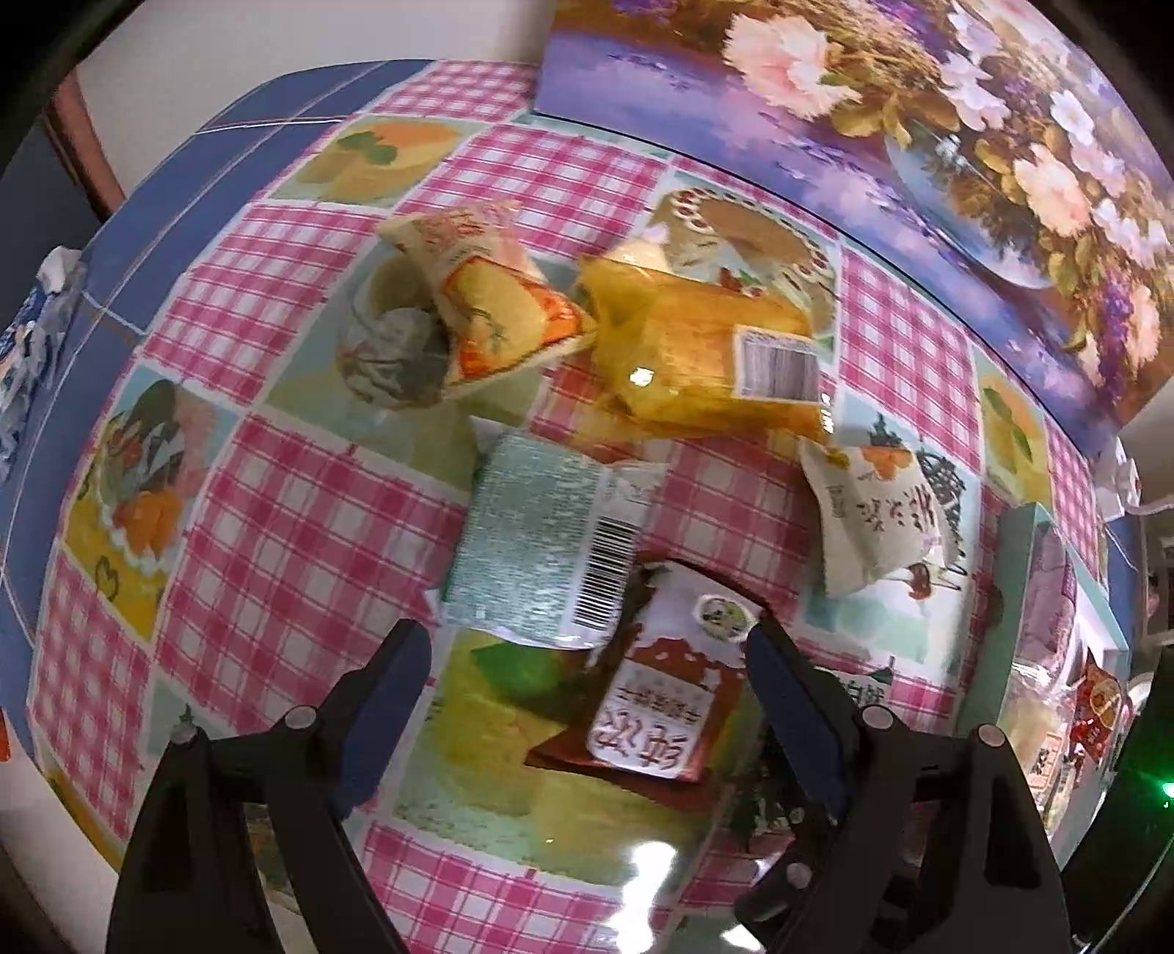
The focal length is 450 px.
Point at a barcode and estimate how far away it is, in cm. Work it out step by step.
Pixel: (613, 544)
Endpoints: (592, 628), (619, 520)
Apparent span = sqrt((619 - 592)**2 + (628 - 520)**2) = 111 px
Physical span ~ 3.3 cm
Distance from the camera = focal length * physical span / apparent span = 450 * 3.3 / 111 = 13.4 cm
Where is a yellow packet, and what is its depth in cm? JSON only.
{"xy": [690, 359], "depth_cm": 12.7}
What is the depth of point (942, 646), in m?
0.162
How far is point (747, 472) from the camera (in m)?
0.171
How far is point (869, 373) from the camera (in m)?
0.195
